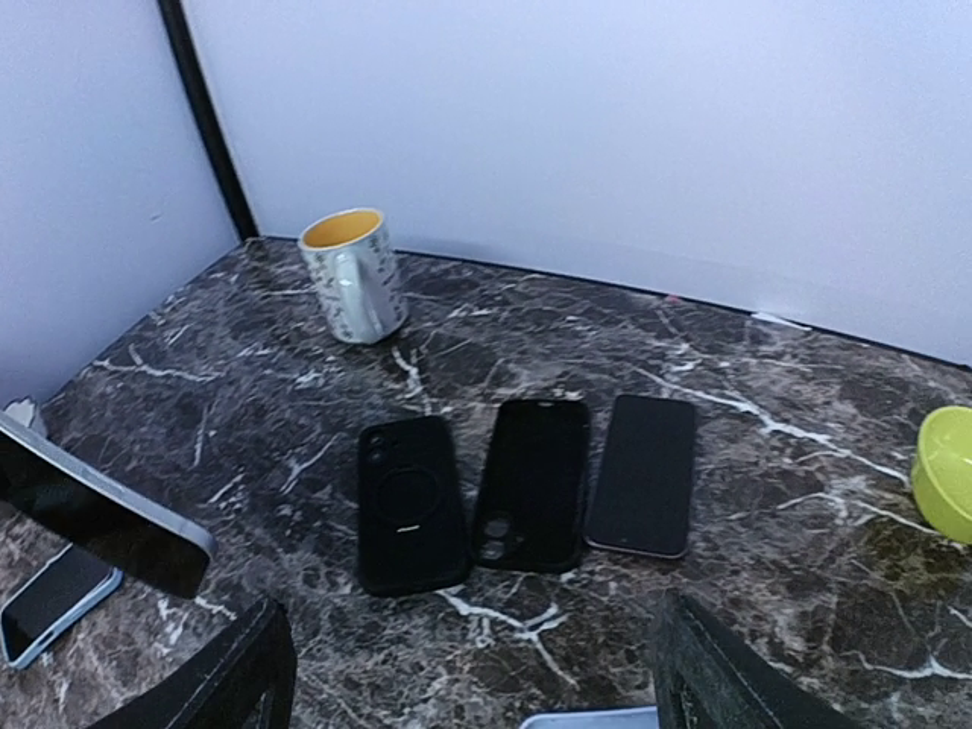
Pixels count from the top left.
true width of the black phone case at <413, 538>: 7.6 centimetres
range to the light blue case at <113, 580>: 33.4 centimetres
line length the light blue case at <113, 580> to the black phone case at <413, 538>: 26.4 centimetres
